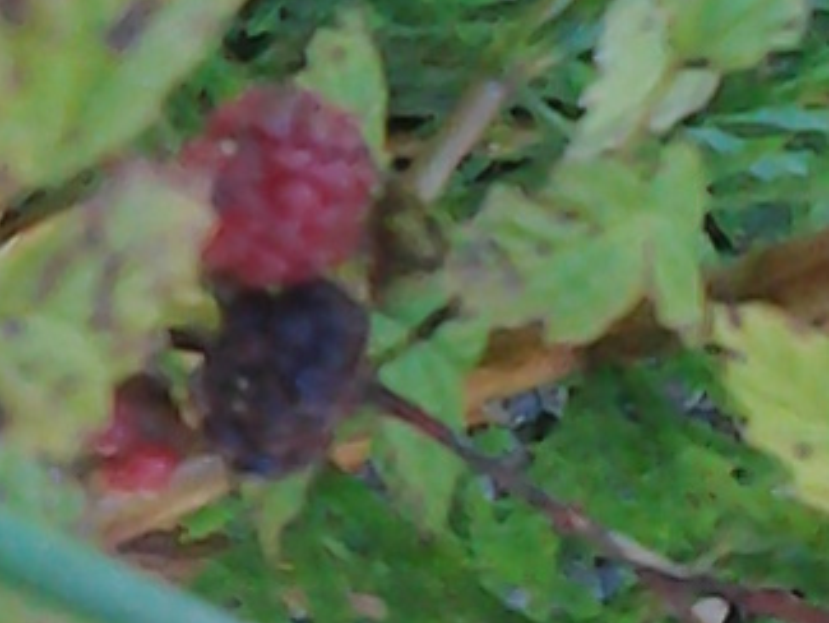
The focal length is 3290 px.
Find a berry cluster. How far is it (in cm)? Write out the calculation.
Location: (266, 294)
Opposite edges: (225, 458), (317, 100)
Size in pixels = √((317 − 225)² + (458 − 100)²) = 370 px
Physical size ≈ 2.8 cm
Distance from the camera = focal length × physical size / size in pixels = 3290 × 2.8 / 370 = 24.9 cm
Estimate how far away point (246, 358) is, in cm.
25.1
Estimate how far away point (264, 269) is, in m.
0.249
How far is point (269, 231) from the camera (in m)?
0.246
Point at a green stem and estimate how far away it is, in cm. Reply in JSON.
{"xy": [6, 557], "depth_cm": 17.1}
